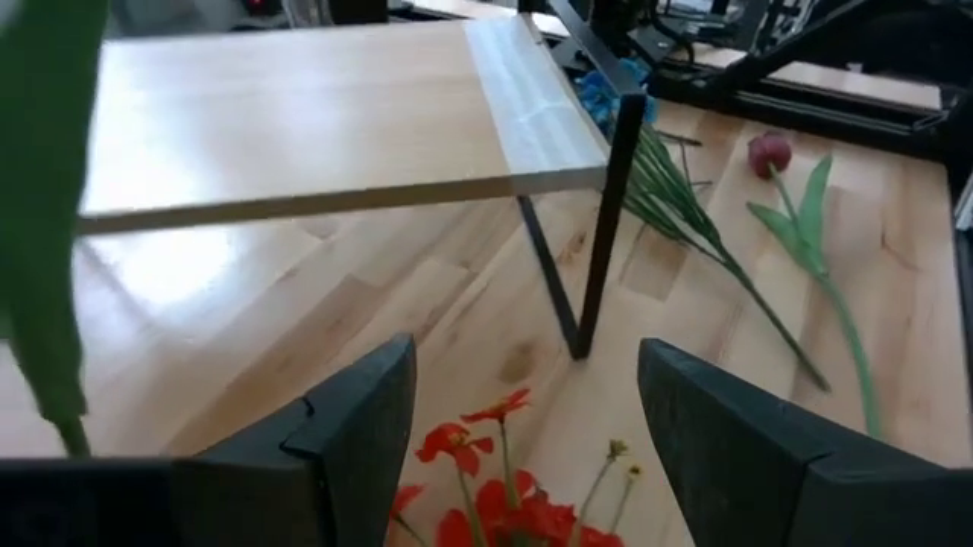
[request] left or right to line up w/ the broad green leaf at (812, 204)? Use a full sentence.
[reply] With the gripper as reference, the broad green leaf at (812, 204) sits to the right.
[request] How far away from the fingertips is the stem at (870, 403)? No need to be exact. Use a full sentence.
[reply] The gap between the jaw tips and the stem at (870, 403) is about 0.30 m.
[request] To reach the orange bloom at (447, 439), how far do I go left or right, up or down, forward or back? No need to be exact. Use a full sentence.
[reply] In the end effector's own frame, reaching the orange bloom at (447, 439) takes a move of 0.03 m to the left, 0.09 m down and 0.09 m forward.
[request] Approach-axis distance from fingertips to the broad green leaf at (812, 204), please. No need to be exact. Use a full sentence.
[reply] The fingertips would draw level with the broad green leaf at (812, 204) after a forward move of 0.29 m.
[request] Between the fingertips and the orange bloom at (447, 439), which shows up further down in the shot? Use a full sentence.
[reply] In the shot, the orange bloom at (447, 439) appears further down.
